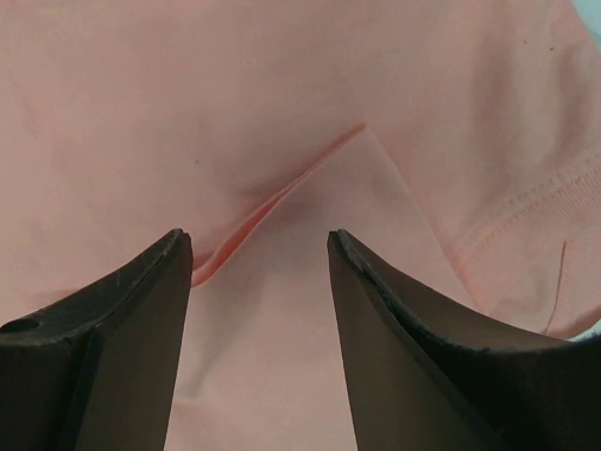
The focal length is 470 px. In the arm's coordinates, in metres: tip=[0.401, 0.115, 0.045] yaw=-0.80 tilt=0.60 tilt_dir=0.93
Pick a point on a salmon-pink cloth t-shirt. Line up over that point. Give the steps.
Salmon-pink cloth t-shirt: at (261, 72)
Going straight down, the gripper lands at: (268, 205)
Offset right in the picture ≈ -0.003 m
Offset up in the picture ≈ 0.050 m
Picture right, in the arm's axes = (cos(yaw), sin(yaw)) = (cos(-0.80), sin(-0.80)) = (0.697, -0.717)
Picture up, in the arm's axes = (-sin(yaw), cos(yaw)) = (0.717, 0.697)
Move = offset right * picture right + offset up * picture up = -0.003 * (0.697, -0.717) + 0.050 * (0.717, 0.697) = (0.034, 0.037) m
Goal = tip + move = (0.401, 0.115) + (0.034, 0.037) = (0.435, 0.152) m
Distance to move = sqrt(0.034^2 + 0.037^2) = 0.050 m
Lined up already (within 0.02 m)? 0.050 >= 0.02, so no
